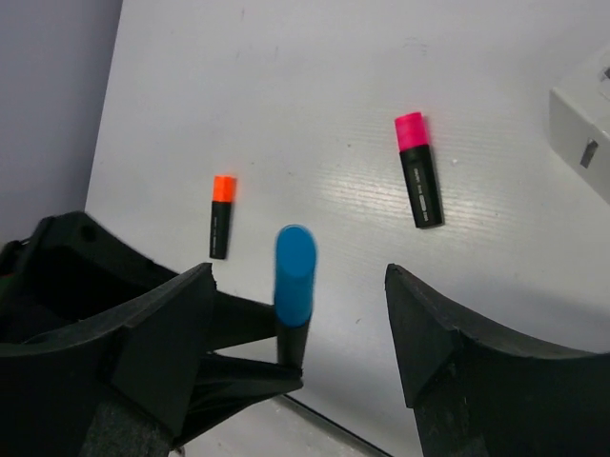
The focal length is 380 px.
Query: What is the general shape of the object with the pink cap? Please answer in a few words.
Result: Elongated, like a narrow bar
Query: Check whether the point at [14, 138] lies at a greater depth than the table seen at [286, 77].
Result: Yes.
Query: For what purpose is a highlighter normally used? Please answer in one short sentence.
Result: It is normally used to mark passages of text in a bright colour.
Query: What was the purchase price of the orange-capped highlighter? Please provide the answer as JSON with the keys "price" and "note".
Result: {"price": null, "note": "The price cannot be determined from the photo."}
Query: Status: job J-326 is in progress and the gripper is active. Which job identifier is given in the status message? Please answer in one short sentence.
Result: The job identifier given is J-326.
